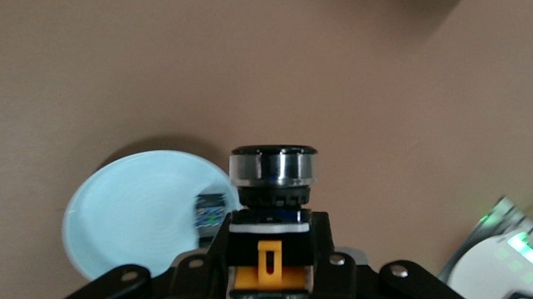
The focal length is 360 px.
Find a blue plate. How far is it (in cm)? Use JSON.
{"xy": [130, 205], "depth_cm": 39.9}
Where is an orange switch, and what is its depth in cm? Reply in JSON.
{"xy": [270, 265], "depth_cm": 12.7}
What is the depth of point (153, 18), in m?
0.357
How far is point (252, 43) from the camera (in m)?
0.393
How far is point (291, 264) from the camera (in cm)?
12.5
